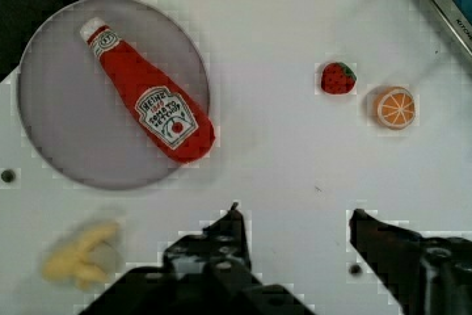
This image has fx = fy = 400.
est. distance the strawberry at (337, 78) to the ketchup at (146, 100) ... 10.0 in
camera-to-plate distance ... 20.1 in
the banana at (78, 256) / the plate at (60, 143) distance ... 5.7 in
the orange slice aperture needed ... 2.0 in
the strawberry real width ... 1.8 in
